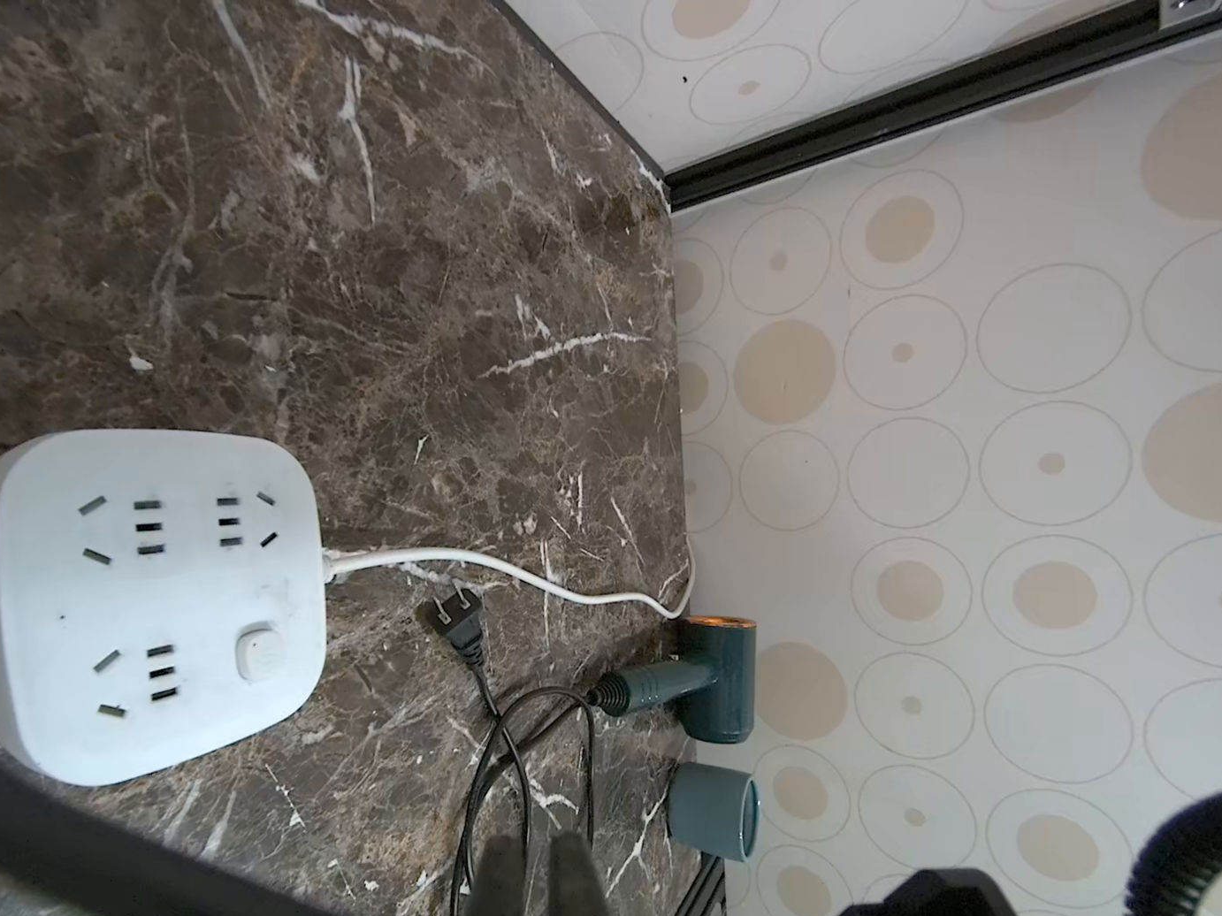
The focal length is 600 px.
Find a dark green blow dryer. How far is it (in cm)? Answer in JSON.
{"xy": [703, 683], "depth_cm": 55.8}
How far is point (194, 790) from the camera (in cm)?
21.8
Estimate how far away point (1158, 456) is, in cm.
49.5
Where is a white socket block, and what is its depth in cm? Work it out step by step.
Location: (142, 539)
Endpoints: (134, 430), (161, 767)
Span in pixels = sqrt((161 - 134)^2 + (767 - 430)^2) = 338 px
Physical span: about 9.6 cm
Depth = focal length * physical span / span in pixels = 600 * 9.6 / 338 = 17.0 cm
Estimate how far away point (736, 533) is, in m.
0.694
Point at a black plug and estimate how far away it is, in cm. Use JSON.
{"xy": [455, 616], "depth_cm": 32.0}
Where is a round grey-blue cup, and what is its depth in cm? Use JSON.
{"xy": [714, 793], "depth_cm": 57.2}
